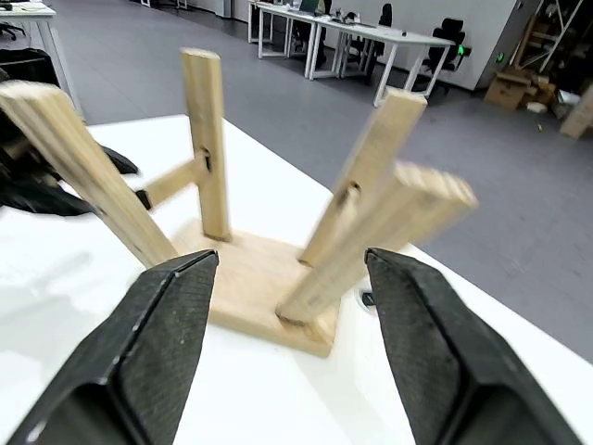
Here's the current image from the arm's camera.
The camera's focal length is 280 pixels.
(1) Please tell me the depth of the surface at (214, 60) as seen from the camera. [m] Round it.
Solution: 0.22 m.
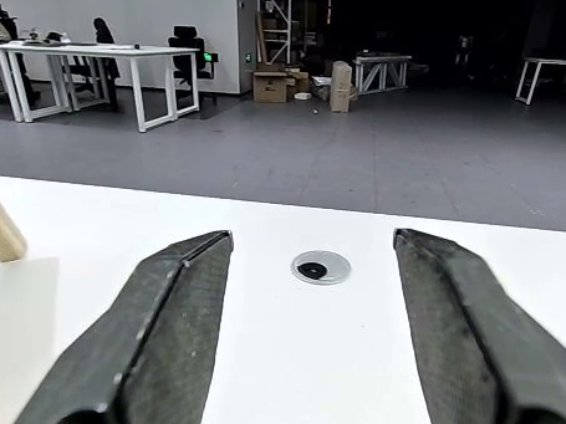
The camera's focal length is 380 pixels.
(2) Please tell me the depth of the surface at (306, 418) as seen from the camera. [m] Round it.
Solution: 0.23 m.
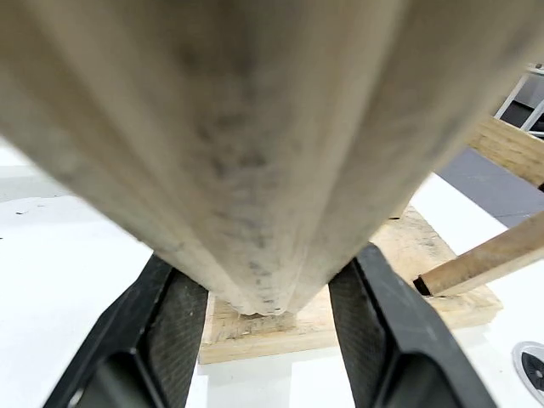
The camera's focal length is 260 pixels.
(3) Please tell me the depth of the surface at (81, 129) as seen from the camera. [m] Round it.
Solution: 0.03 m.
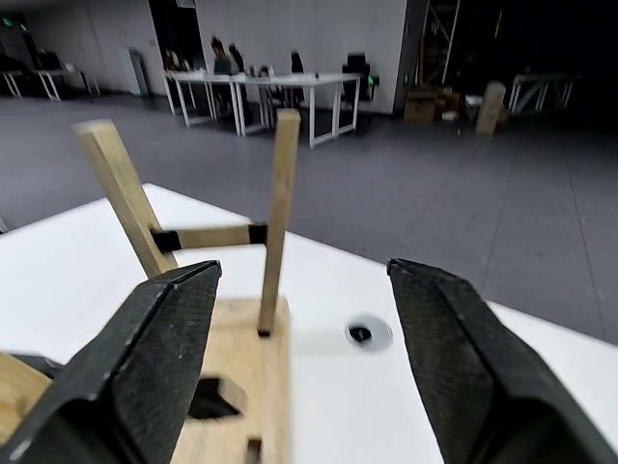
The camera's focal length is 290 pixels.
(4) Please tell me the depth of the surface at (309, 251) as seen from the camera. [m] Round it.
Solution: 0.51 m.
